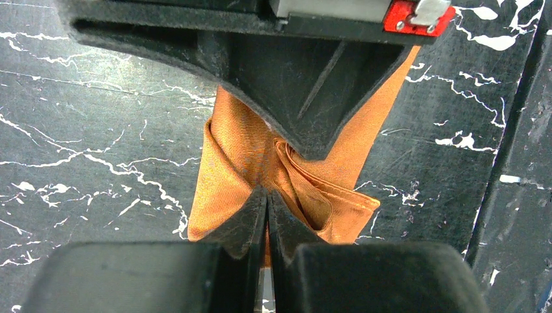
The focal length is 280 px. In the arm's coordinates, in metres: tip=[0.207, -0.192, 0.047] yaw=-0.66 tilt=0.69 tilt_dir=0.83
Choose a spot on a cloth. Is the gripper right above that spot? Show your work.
Cloth: pixel (250, 159)
Spot straight below the gripper: (264, 182)
Error right in the image ≈ -0.008 m
Error up in the image ≈ 0.014 m
Image right, in the arm's axes = (cos(yaw), sin(yaw)) = (cos(-0.66), sin(-0.66)) = (0.790, -0.613)
Image up, in the arm's axes = (-sin(yaw), cos(yaw)) = (0.613, 0.790)
Move = error right * image right + error up * image up = -0.008 * (0.790, -0.613) + 0.014 * (0.613, 0.790) = (0.002, 0.016) m
Target = tip + move = (0.207, -0.192) + (0.002, 0.016) = (0.209, -0.176) m
Length of the move = sqrt(0.002^2 + 0.016^2) = 0.016 m
Lined up (within 0.02 m)? 0.016 < 0.02, so yes
